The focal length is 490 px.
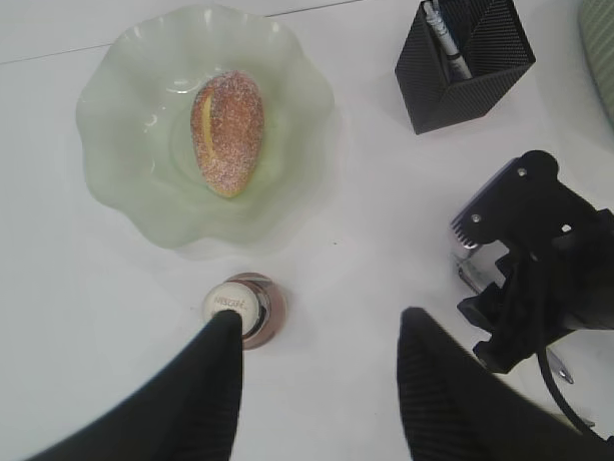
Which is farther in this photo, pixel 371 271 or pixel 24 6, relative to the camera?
pixel 24 6

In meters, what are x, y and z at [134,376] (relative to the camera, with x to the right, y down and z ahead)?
(-0.151, 0.128, 0.442)

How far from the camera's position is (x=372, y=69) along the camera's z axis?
1.605 ft

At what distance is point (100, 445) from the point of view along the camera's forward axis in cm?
6.8

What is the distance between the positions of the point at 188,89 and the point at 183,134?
0.150ft

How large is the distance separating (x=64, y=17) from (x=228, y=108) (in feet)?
0.755

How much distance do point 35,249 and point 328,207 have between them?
10.73 inches

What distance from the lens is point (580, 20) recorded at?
1.599ft

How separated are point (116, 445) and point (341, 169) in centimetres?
41.7

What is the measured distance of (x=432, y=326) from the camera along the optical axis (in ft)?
0.352

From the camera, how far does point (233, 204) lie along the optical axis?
0.457 m

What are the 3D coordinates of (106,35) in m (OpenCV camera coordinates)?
(-0.201, -0.196, 0.495)

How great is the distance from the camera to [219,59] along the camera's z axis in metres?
0.469

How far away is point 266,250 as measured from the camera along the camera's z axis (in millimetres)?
459

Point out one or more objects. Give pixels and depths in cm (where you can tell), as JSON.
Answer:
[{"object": "bread", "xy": [228, 130], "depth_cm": 40.9}, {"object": "black mesh pen holder", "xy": [470, 58]}, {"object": "plate", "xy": [121, 101], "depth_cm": 44.6}, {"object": "bottle cap", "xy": [241, 306]}]

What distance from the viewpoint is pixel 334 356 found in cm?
44.4

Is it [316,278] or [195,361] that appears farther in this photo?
[316,278]

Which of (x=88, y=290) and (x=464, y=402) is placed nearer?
(x=464, y=402)
